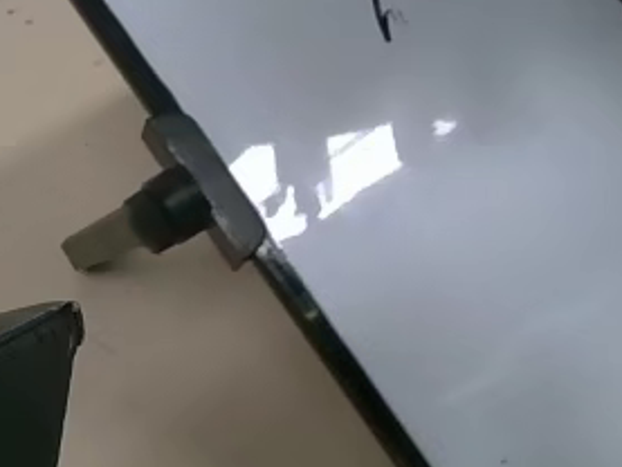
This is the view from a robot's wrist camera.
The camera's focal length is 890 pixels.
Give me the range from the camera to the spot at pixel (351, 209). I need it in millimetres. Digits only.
180
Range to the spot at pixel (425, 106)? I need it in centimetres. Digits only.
19.3
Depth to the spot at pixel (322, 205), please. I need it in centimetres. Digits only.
17.9
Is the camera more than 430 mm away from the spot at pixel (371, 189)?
nope
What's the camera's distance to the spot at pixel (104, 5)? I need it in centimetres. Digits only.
17.7
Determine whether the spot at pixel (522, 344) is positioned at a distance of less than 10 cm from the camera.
nope
